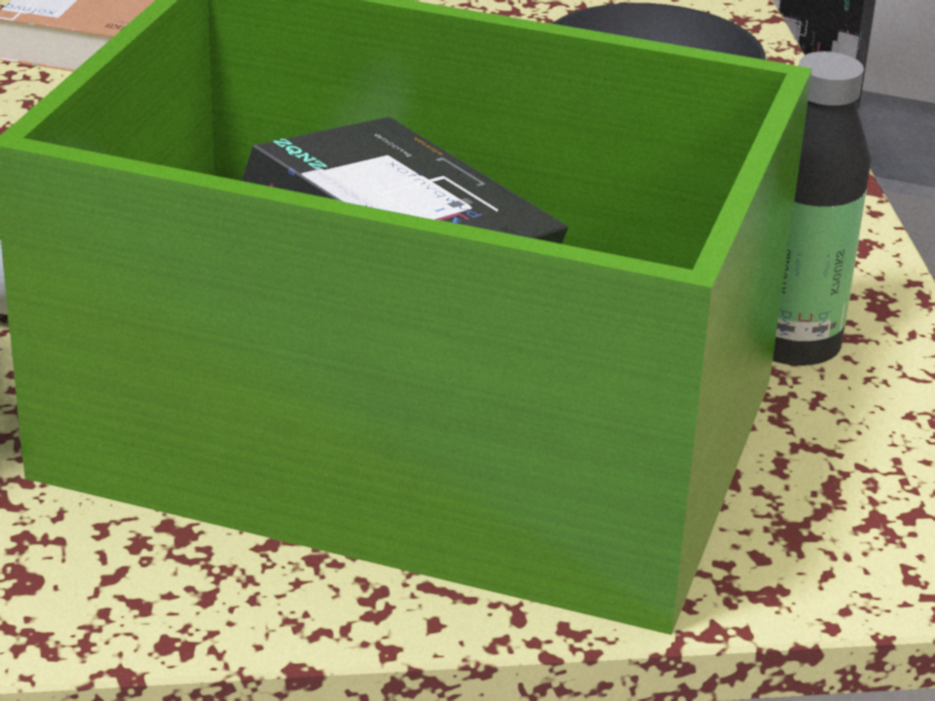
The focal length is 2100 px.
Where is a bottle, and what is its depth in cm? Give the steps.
Position in the image: (824, 215)
Endpoints: (812, 364), (840, 54)
Span in the image = sqrt((840 - 812)**2 + (364 - 54)**2) = 311 px
Physical span ~ 15.7 cm
Distance = focal length * physical span / span in the image = 2100 * 15.7 / 311 = 106.0 cm
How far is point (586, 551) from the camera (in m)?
0.86
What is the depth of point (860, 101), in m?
2.20
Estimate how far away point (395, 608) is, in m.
0.88
